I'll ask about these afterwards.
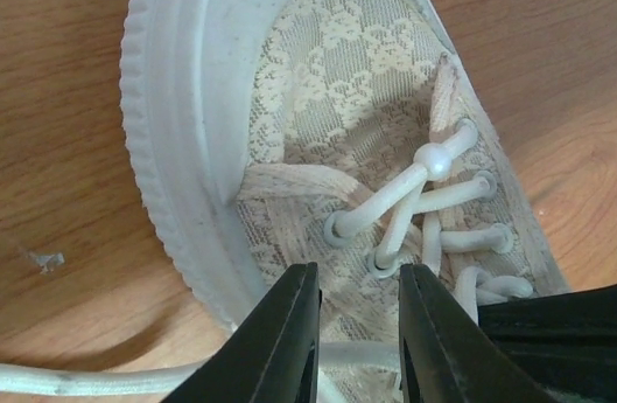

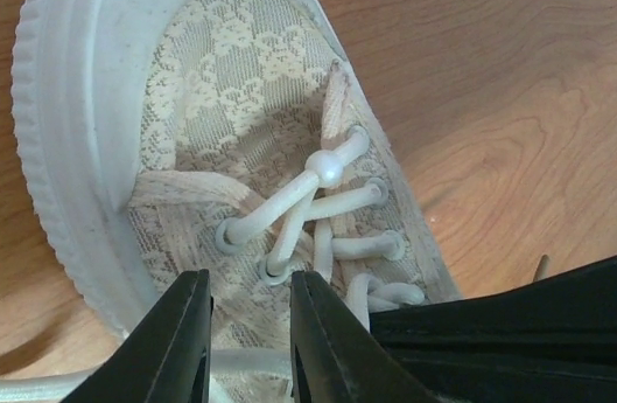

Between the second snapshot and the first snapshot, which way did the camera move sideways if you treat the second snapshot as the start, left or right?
left
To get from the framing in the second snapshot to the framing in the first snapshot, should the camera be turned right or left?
left
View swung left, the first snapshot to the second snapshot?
no
